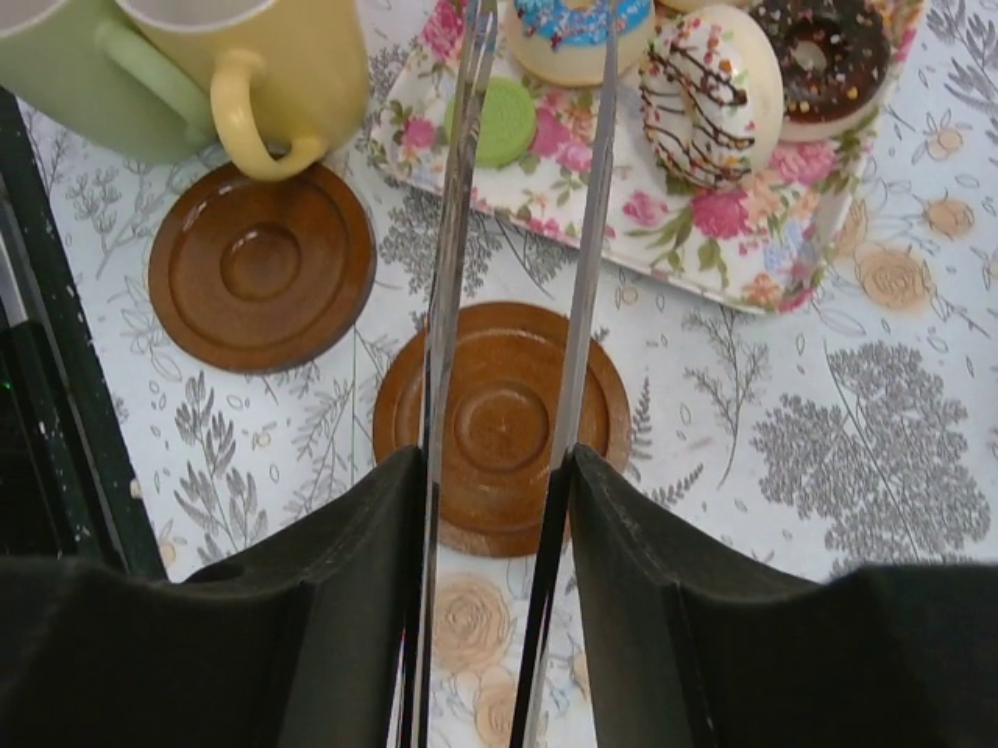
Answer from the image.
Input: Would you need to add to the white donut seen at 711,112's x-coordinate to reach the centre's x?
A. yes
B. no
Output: B.
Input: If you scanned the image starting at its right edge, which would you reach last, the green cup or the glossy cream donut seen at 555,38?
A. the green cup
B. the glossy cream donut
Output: A.
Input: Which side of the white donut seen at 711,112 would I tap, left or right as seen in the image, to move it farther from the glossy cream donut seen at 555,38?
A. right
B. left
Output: B.
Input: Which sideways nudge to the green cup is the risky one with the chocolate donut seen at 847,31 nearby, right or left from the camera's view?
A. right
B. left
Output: A.
